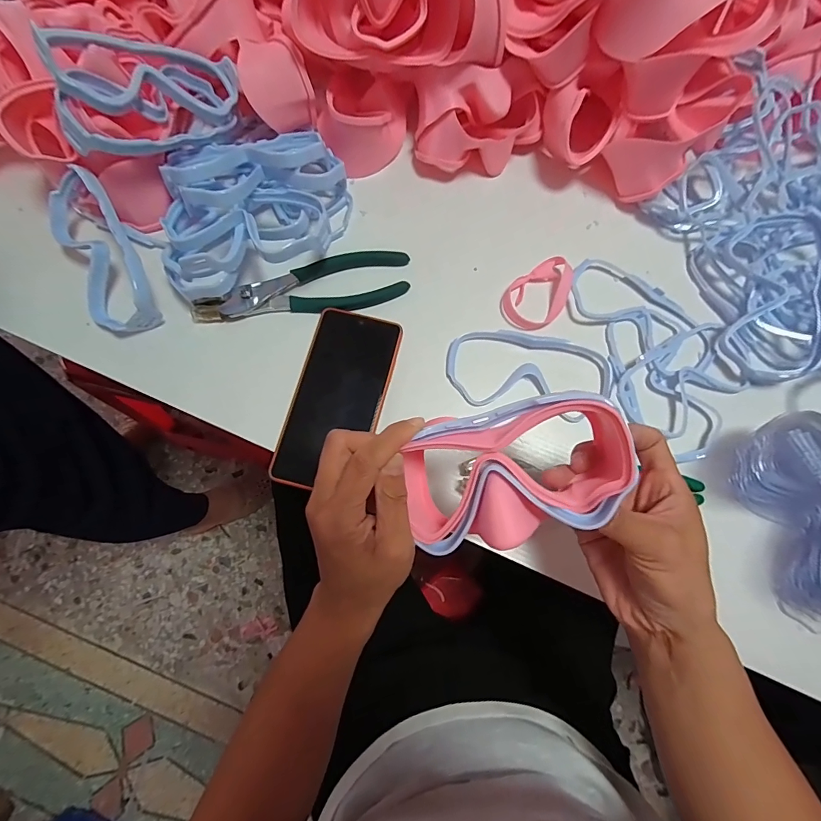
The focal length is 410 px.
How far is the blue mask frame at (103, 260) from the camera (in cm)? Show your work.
Edges: (68, 167), (144, 330)
Actual span parallel to the image plane ≈ 16.2 cm
Span in the image = sqrt((144 - 68)^2 + (330 - 167)^2) = 180 px
Distance = focal length * actual span / span in the image = 410 * 16.2 / 180 = 36.9 cm
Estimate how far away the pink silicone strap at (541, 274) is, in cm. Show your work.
Edges: (503, 317), (573, 271)
Actual span parallel to the image plane ≈ 7.9 cm
Span in the image = sqrt((573 - 503)^2 + (317 - 271)^2) = 84 px
Distance = focal length * actual span / span in the image = 410 * 7.9 / 84 = 38.6 cm
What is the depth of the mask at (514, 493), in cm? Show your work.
Edges: (407, 499), (636, 450)
Actual span parallel to the image plane ≈ 13.3 cm
Span in the image = sqrt((636 - 407)^2 + (499 - 450)^2) = 234 px
Distance = focal length * actual span / span in the image = 410 * 13.3 / 234 = 23.3 cm
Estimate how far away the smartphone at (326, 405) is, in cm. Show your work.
Edges: (367, 316), (307, 490)
Actual span parallel to the image plane ≈ 16.2 cm
Span in the image = sqrt((367 - 307)^2 + (490 - 316)^2) = 184 px
Distance = focal length * actual span / span in the image = 410 * 16.2 / 184 = 36.1 cm
